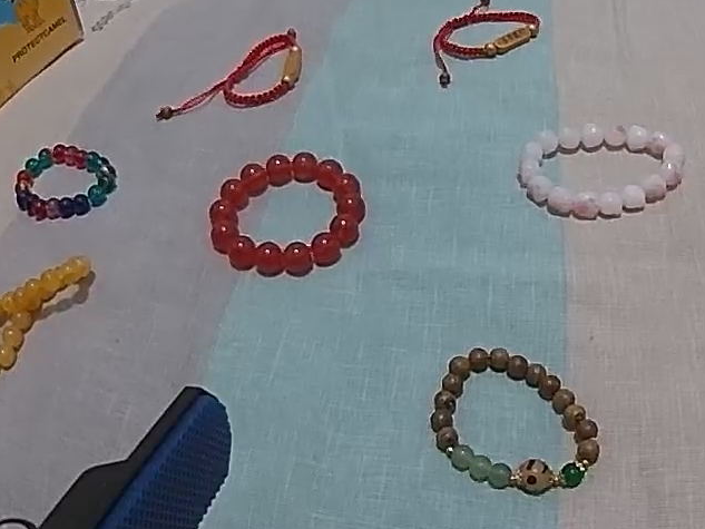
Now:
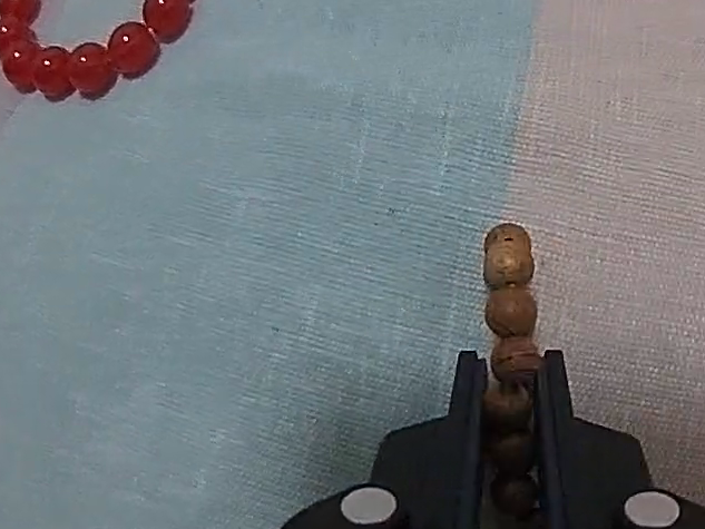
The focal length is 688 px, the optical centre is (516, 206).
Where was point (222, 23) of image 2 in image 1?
[389, 240]
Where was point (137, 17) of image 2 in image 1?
[326, 231]
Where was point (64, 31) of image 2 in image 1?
[267, 235]
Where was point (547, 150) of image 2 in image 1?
[581, 295]
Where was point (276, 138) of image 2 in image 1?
[439, 296]
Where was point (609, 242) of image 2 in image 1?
[618, 331]
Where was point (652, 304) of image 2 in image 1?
[643, 356]
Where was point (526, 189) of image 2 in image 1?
[576, 311]
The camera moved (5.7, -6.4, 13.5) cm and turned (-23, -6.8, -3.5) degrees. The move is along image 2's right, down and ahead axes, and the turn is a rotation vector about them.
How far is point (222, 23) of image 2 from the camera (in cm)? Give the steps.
Same point in image 1: (389, 240)
Lens distortion: too large to triangulate
Estimated depth ≈ 16.1 cm
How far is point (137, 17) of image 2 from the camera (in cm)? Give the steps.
Same point in image 1: (326, 231)
Lens distortion: too large to triangulate
Estimated depth ≈ 16.5 cm
